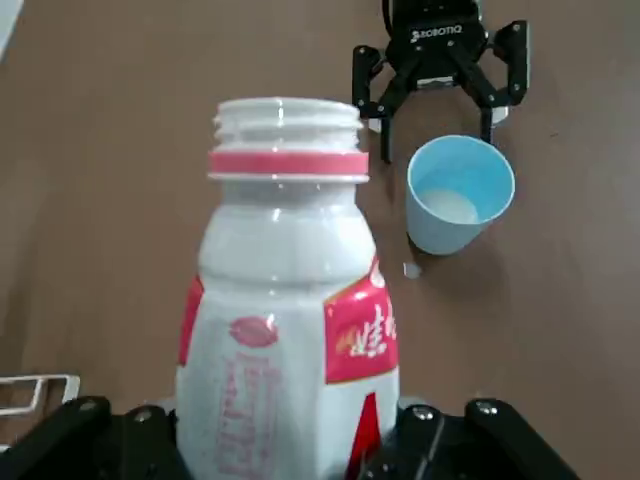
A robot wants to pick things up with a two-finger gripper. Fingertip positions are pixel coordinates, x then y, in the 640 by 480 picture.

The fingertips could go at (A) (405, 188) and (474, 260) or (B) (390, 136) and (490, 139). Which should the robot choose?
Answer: A

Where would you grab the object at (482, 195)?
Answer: [[392, 203], [487, 243]]

